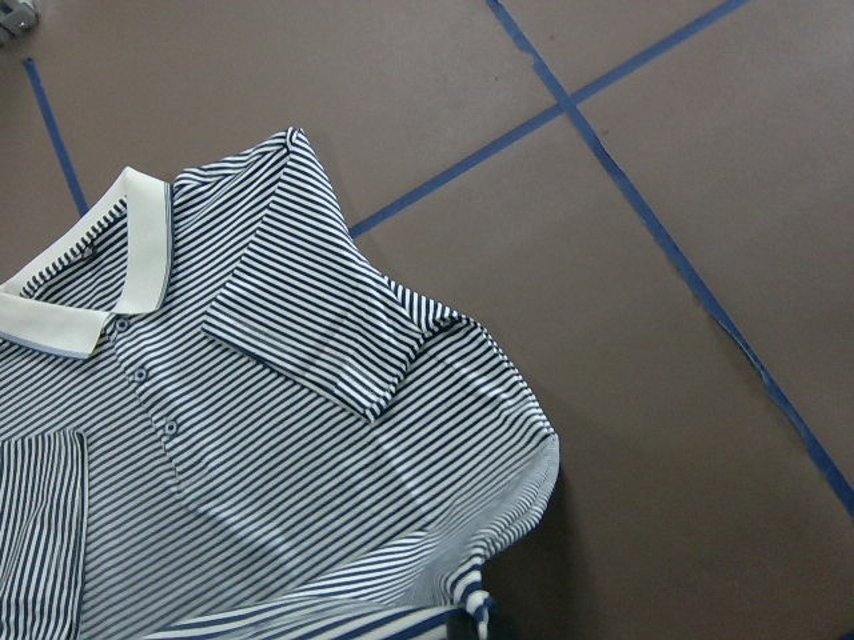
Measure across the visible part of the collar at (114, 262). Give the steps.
Actual span ≈ 16.6 cm
Opposite edges: (25, 345), (170, 211)
Span in the image = sqrt((170 - 25)^2 + (345 - 211)^2) = 197 px
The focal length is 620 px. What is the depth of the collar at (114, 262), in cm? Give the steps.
Distance from the camera = focal length * actual span / span in the image = 620 * 16.6 / 197 = 52.2 cm
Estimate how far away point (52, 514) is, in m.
0.477
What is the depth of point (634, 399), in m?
0.418
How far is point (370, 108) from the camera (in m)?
0.515
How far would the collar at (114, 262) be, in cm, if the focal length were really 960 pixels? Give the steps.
Distance from the camera = focal length * actual span / span in the image = 960 * 16.6 / 197 = 80.9 cm
